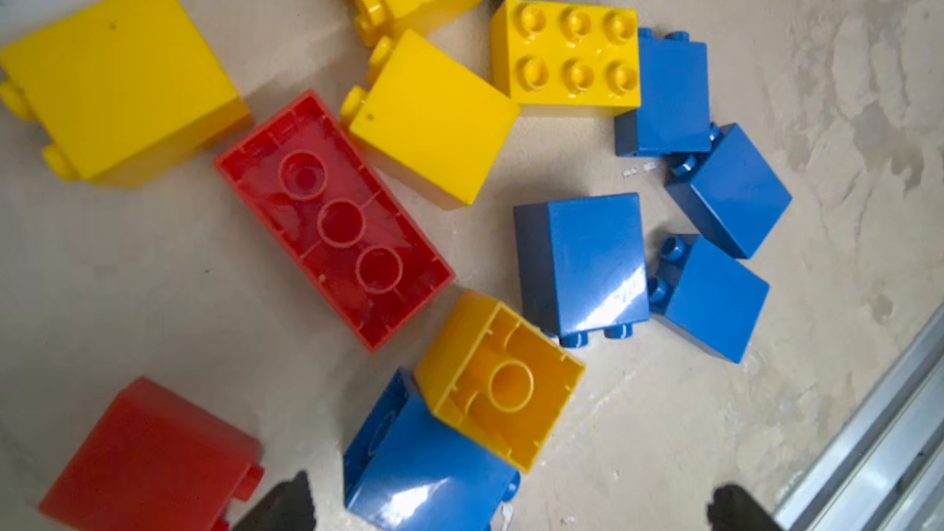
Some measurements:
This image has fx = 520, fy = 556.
[request] Splitting the picture with one vertical line so the yellow brick at pixel (x=118, y=77) and the blue brick at pixel (x=582, y=255) land on different sides, which side gets the blue brick at pixel (x=582, y=255): right or left?
1) right
2) left
[reply] 1
[request] Pushing the yellow brick at pixel (x=118, y=77) away from the blue brick at pixel (x=582, y=255): right or left, camera view?
1) right
2) left
[reply] 2
